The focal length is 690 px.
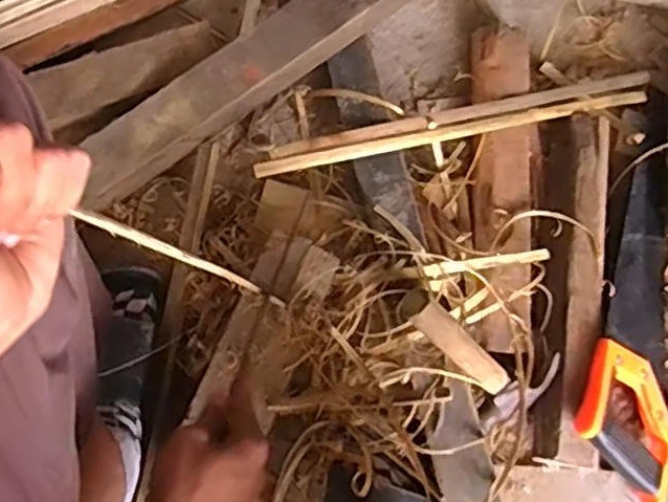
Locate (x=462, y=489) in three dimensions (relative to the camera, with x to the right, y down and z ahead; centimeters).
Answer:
(11.8, 21.7, 68.1)

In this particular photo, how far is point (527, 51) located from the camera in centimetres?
78.4

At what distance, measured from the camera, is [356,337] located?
0.70 m

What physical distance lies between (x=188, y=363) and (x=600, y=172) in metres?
0.48

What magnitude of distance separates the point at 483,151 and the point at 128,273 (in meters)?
0.41

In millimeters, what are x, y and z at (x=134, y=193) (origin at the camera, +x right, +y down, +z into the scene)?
(-226, -67, 765)

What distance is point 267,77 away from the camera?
71.9 centimetres

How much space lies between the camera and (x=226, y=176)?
77.2cm

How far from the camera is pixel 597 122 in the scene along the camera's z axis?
2.549 ft

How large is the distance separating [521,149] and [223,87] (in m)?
0.34

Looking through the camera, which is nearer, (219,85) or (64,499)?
(64,499)

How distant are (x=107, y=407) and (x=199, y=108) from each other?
12.21 inches

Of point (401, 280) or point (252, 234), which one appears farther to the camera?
point (252, 234)

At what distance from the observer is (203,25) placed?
76.9 centimetres

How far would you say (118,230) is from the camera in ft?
1.22

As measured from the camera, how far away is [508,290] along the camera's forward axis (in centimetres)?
70.7

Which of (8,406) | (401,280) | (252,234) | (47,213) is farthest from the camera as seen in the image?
(252,234)

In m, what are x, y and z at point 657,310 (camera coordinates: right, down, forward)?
(0.349, 0.060, 0.776)

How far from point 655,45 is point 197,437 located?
0.70 m

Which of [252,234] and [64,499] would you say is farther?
[252,234]

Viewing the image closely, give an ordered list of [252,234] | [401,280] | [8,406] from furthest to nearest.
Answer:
[252,234] → [401,280] → [8,406]

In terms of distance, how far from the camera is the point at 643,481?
728mm

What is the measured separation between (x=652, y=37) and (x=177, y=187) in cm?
60.3
